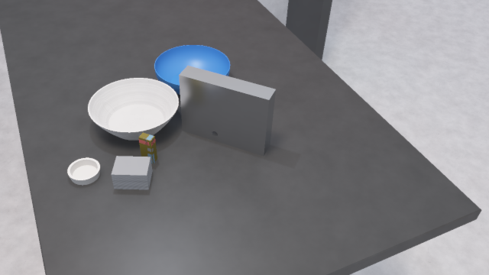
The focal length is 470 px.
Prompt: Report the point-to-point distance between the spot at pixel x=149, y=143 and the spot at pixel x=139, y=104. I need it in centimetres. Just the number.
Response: 17.9

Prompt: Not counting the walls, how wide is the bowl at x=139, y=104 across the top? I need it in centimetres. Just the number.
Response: 16.8

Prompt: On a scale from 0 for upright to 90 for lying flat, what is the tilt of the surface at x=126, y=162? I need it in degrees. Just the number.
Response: 90

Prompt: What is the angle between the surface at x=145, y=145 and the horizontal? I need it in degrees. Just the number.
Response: 90

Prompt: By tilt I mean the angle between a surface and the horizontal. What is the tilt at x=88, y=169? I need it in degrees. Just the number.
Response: 0

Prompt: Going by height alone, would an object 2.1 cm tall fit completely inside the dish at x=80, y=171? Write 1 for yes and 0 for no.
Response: 0

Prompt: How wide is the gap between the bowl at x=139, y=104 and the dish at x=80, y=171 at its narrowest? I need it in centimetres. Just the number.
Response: 5.7

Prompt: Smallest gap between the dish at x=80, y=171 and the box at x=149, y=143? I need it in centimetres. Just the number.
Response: 7.5

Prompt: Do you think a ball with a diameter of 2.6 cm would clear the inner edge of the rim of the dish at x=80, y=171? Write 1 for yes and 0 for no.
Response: 1

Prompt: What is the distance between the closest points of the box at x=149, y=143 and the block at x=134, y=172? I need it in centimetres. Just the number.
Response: 1.8

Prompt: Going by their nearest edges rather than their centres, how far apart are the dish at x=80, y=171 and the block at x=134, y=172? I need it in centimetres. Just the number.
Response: 3.0

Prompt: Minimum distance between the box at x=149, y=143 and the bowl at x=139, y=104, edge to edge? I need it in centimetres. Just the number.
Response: 1.0

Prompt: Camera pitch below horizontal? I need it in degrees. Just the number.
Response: 42

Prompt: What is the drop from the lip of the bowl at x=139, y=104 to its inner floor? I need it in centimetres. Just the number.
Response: 4.4

